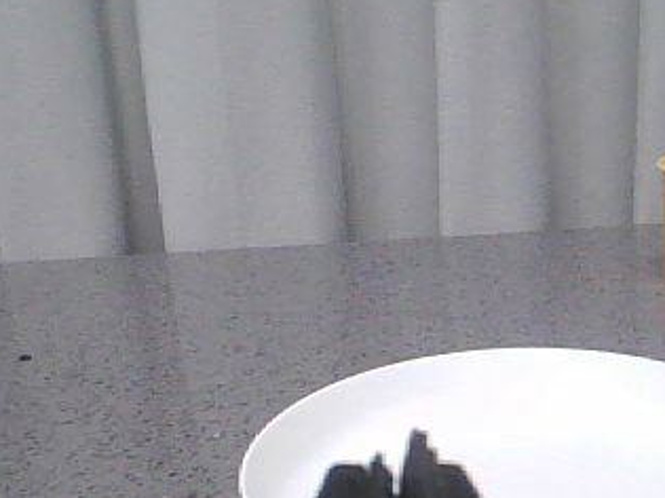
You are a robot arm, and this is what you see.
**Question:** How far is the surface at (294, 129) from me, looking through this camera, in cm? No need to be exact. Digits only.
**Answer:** 71

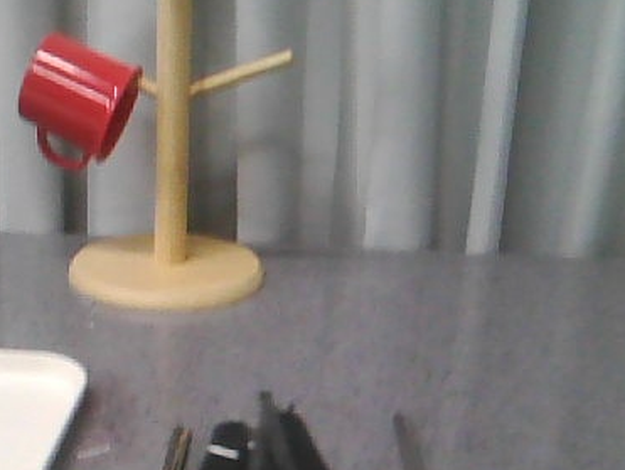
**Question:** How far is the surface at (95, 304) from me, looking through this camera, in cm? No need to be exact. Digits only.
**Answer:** 57

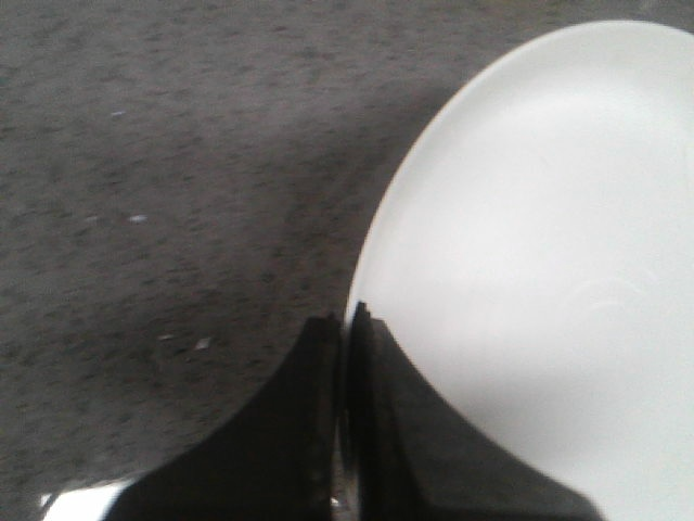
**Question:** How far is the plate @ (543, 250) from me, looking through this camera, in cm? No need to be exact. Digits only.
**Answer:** 16

